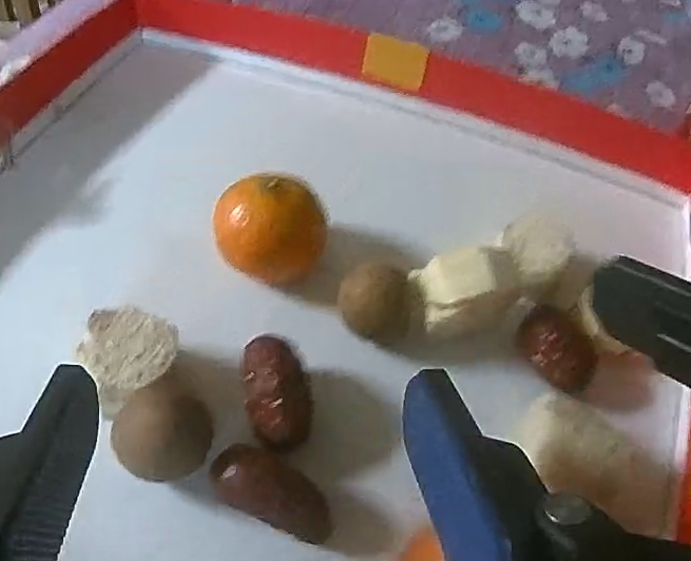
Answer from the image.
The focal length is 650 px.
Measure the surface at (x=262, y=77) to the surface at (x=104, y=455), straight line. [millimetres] 171 mm
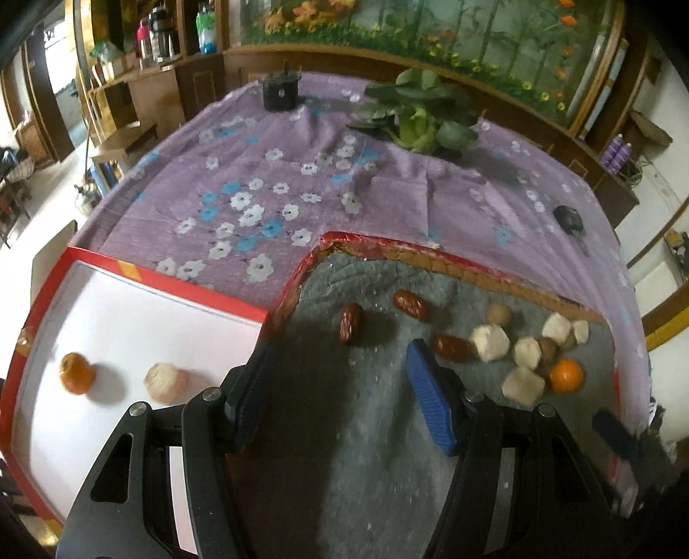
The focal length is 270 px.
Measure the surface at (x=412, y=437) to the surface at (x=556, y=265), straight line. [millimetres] 270 mm
